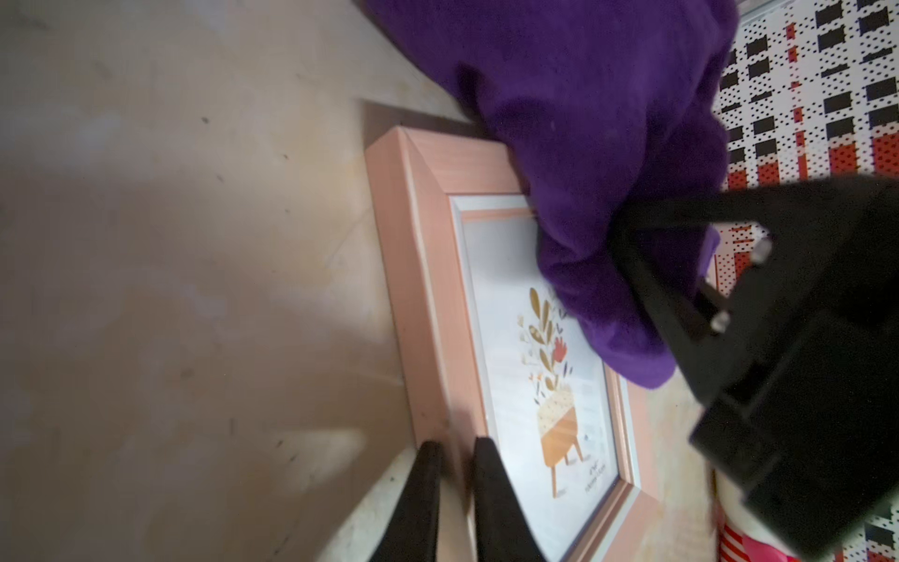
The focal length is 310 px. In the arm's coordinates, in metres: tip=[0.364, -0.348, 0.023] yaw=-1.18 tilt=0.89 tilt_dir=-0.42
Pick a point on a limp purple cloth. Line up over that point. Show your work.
Limp purple cloth: pixel (588, 80)
Going straight down, the gripper lands at: (452, 455)
Error right in the image ≈ 0.022 m
Error up in the image ≈ 0.103 m
Image right, in the arm's axes = (cos(yaw), sin(yaw)) = (cos(-1.18), sin(-1.18)) = (0.381, -0.925)
Image up, in the arm's axes = (-sin(yaw), cos(yaw)) = (0.925, 0.381)
Move = error right · image right + error up · image up = 0.022 · (0.381, -0.925) + 0.103 · (0.925, 0.381) = (0.104, 0.019) m
Target = tip + move = (0.364, -0.348) + (0.104, 0.019) = (0.468, -0.329) m
Length of the move = √(0.104² + 0.019²) = 0.106 m
Lined up before the move (within 0.02 m)? 0.106 ≥ 0.02, so no
